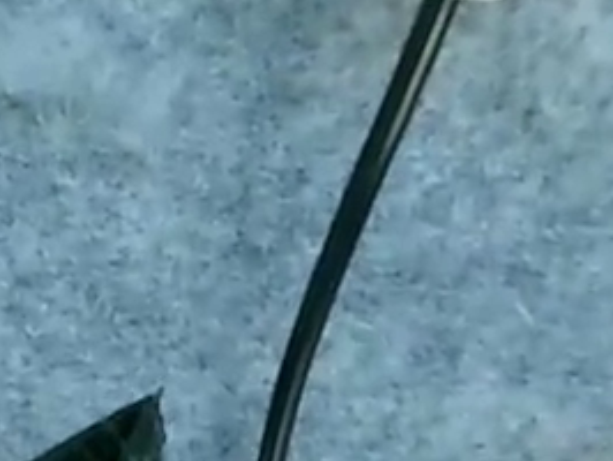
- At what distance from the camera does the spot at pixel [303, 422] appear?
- 13.1 centimetres.
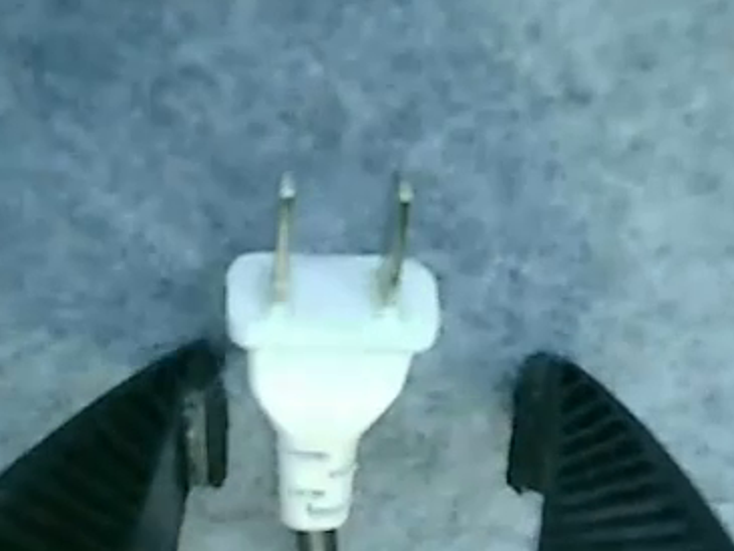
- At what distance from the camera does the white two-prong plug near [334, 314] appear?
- 10.2 centimetres.
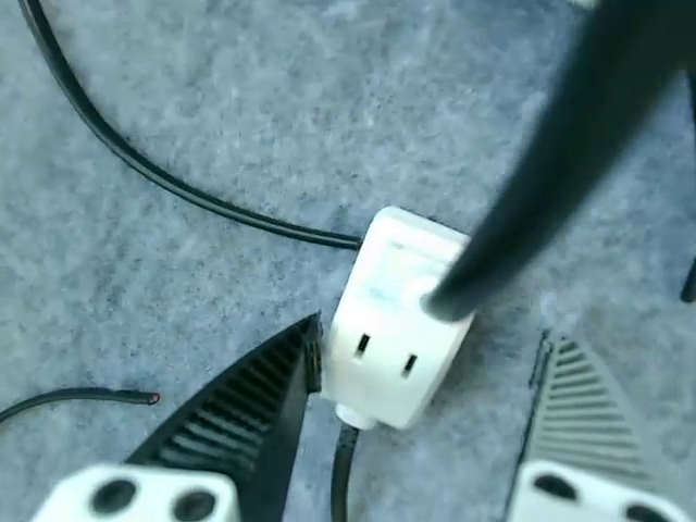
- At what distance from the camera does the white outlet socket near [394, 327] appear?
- 11.7 centimetres.
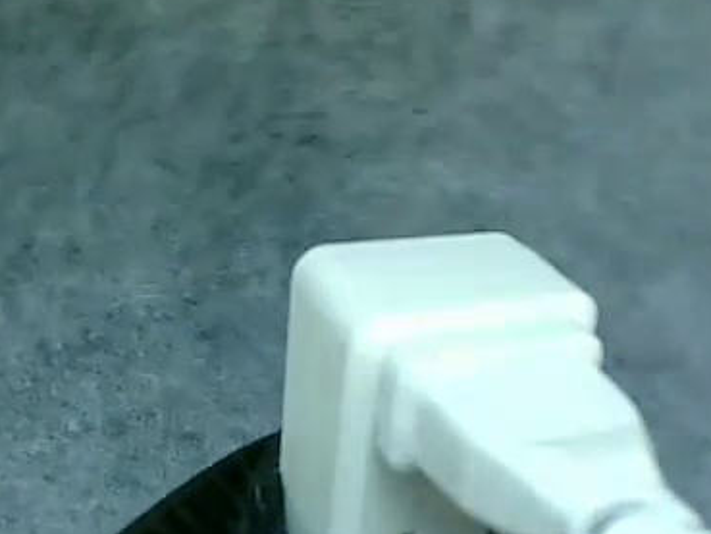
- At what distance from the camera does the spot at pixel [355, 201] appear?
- 17.1 centimetres.
